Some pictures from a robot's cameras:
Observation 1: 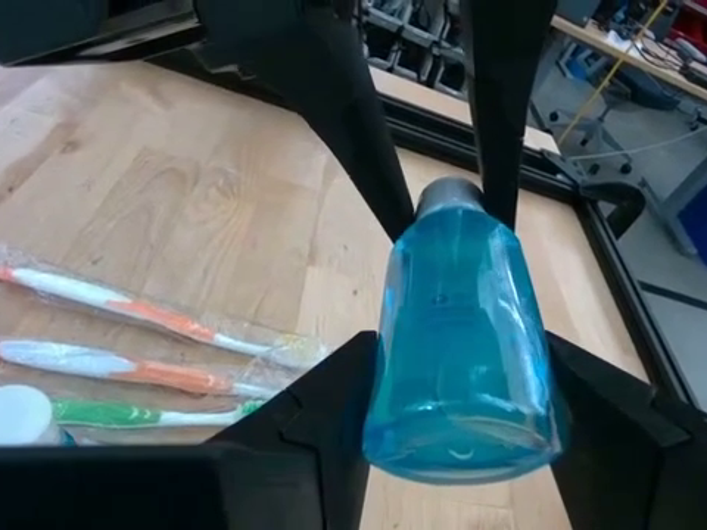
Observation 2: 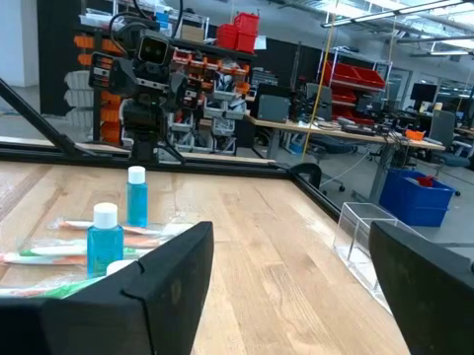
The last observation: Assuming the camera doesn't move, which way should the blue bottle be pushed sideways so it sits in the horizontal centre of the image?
Right.
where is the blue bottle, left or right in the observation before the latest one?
Right.
